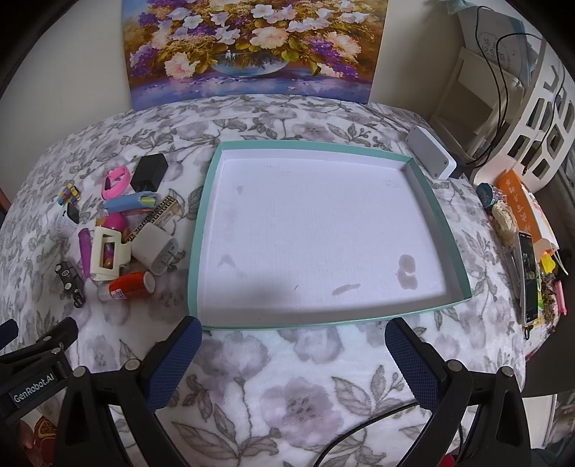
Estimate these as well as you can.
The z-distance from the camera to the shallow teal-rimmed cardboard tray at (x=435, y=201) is 25.4 cm.
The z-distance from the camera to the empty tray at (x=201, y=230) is 20.5 cm.
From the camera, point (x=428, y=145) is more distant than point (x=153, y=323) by 13.1 cm.
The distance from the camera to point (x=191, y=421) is 14.1 cm.
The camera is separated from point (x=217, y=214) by 24.2 cm.
